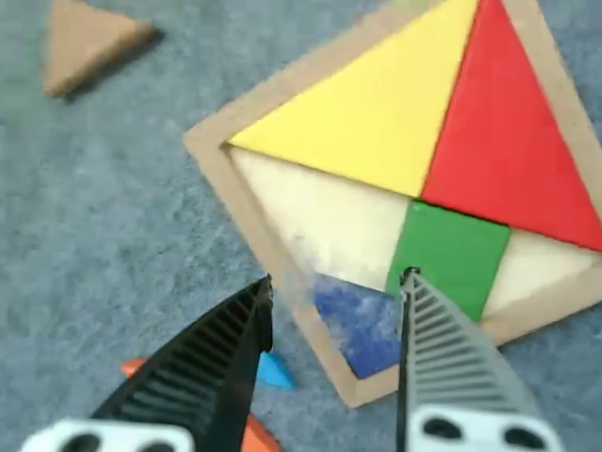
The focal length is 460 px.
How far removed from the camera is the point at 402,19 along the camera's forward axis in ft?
0.48

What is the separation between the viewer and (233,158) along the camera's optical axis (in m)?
0.17

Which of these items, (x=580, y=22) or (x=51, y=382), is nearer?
(x=580, y=22)

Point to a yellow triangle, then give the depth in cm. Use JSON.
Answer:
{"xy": [363, 112], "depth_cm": 15.3}

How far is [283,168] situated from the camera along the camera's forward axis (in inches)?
6.63

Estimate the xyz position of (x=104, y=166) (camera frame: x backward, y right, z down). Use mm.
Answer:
(-177, -76, -23)

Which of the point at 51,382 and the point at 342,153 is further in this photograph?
the point at 51,382

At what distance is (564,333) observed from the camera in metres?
0.17

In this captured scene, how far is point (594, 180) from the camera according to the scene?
15.2 cm

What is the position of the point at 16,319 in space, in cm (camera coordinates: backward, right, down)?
(-19.7, -12.2, 4.0)

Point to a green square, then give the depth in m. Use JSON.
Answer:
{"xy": [450, 254], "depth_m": 0.162}

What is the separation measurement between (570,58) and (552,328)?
3.82 inches

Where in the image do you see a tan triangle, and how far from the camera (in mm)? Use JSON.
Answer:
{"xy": [84, 41], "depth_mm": 157}

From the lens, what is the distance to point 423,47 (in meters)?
0.15

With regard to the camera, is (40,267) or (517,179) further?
(40,267)

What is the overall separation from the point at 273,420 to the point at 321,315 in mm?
56

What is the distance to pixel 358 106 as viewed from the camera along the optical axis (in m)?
0.15

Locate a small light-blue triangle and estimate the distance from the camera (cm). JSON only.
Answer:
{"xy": [274, 371], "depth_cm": 18.2}

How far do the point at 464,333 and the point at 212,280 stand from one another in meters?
0.11

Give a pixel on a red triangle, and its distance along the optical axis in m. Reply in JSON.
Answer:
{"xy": [500, 152], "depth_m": 0.152}

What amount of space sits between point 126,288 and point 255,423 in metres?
0.08

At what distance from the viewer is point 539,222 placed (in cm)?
15.6
